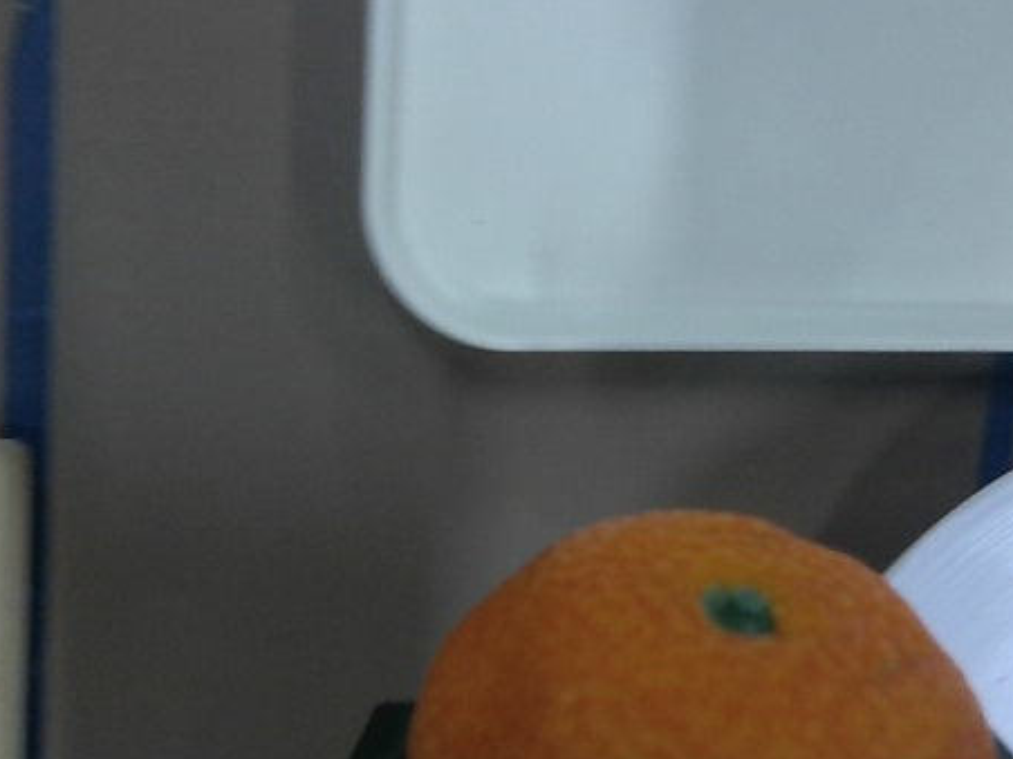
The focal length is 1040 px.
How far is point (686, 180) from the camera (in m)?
0.243
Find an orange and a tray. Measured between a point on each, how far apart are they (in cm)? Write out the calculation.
Orange: at (695, 710), depth ≈ 11.1 cm
Tray: at (834, 90), depth ≈ 24.9 cm
Gap in the image plane ≈ 11.4 cm
Depth gap = 24.9 - 11.1 = 13.8 cm
Total distance = √(gap in the image plane² + depth gap²) = √(11.4² + 13.8²) = 17.9 cm
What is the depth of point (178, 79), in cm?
21.9
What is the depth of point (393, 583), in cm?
24.3
